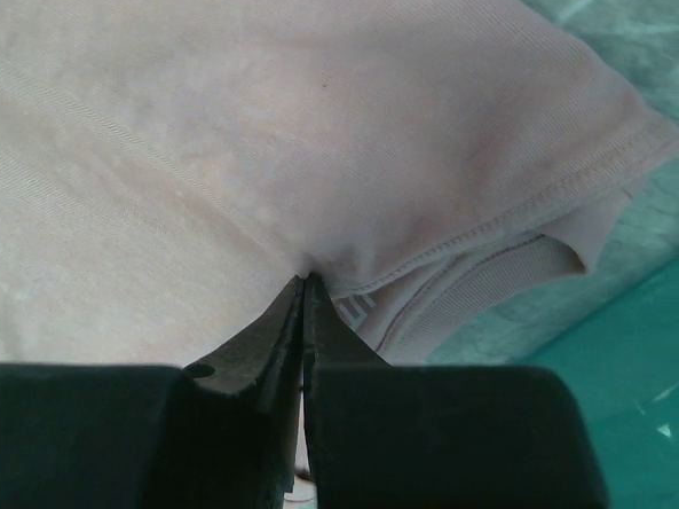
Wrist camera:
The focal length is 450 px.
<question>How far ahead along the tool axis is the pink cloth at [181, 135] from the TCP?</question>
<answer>1.6 centimeters</answer>
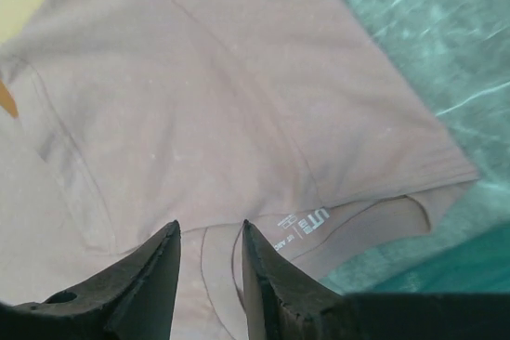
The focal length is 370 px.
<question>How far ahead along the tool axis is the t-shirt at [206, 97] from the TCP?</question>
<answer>12.0 centimeters</answer>
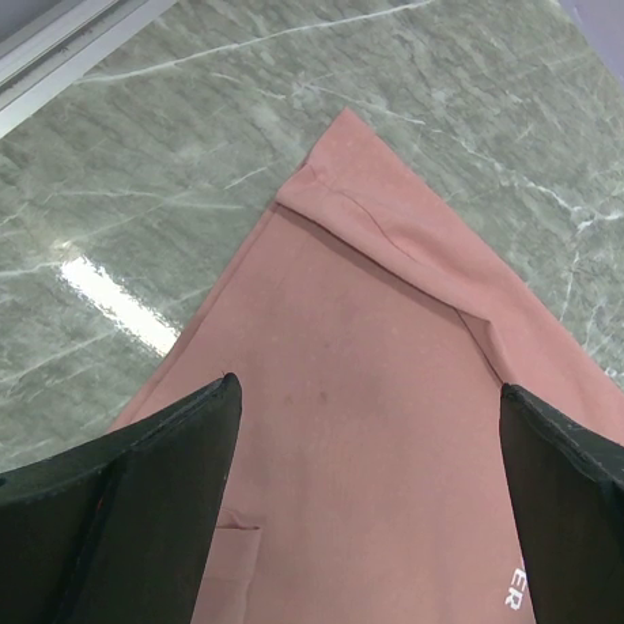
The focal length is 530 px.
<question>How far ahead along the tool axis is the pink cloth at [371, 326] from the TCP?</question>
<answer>14.4 centimeters</answer>
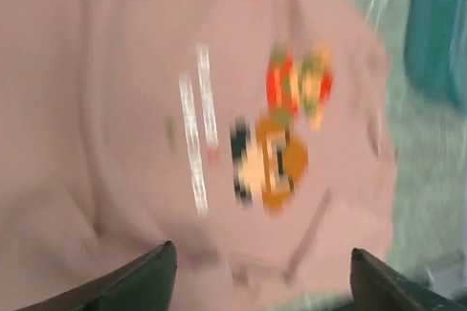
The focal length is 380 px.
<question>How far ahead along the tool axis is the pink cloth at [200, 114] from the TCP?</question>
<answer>20.5 centimeters</answer>
